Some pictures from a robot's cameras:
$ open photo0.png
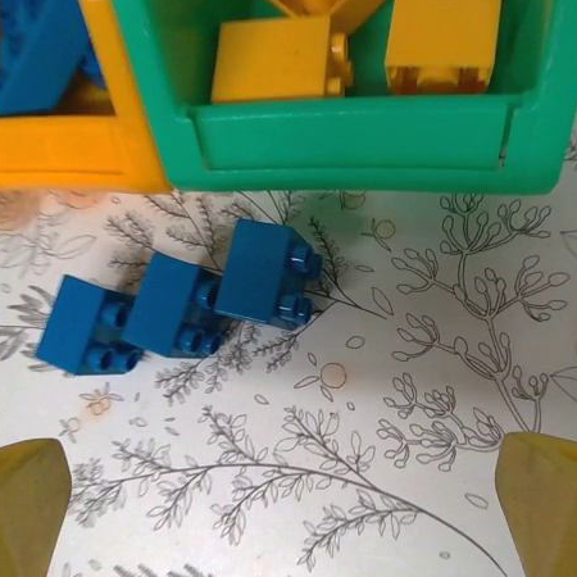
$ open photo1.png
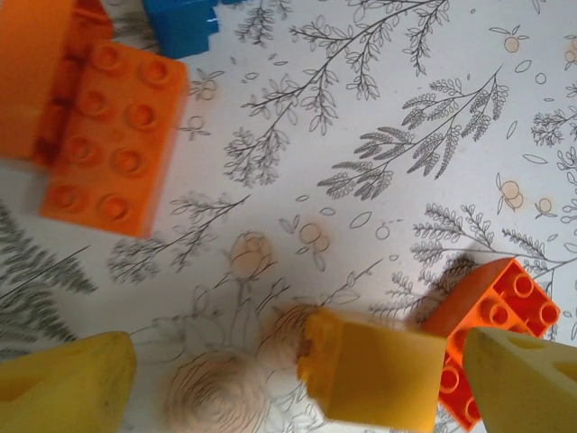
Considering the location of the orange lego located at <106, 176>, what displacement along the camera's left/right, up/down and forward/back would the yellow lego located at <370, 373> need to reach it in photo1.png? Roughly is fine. left: 0.09 m, then up: 0.06 m, then forward: 0.00 m
